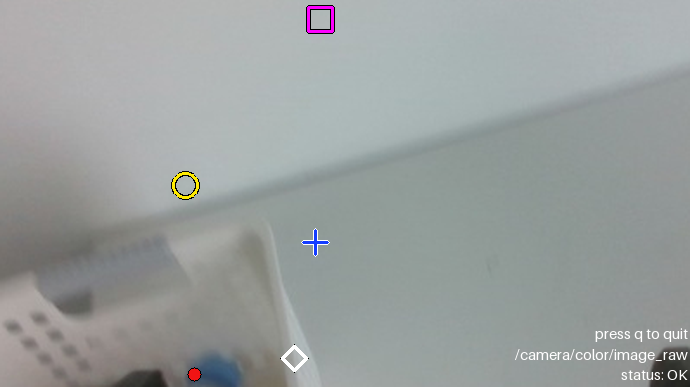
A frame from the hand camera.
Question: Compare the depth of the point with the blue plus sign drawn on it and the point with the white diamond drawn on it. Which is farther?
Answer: The point with the blue plus sign drawn on it.

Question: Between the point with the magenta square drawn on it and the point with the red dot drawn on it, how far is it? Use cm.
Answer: 22.7 cm.

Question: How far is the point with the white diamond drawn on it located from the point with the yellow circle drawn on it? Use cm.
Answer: 28.1 cm.

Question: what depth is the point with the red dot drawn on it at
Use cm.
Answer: 46.0 cm.

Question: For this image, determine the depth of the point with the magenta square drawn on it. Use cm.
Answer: 49.0 cm.

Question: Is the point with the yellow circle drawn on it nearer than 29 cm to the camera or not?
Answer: No.

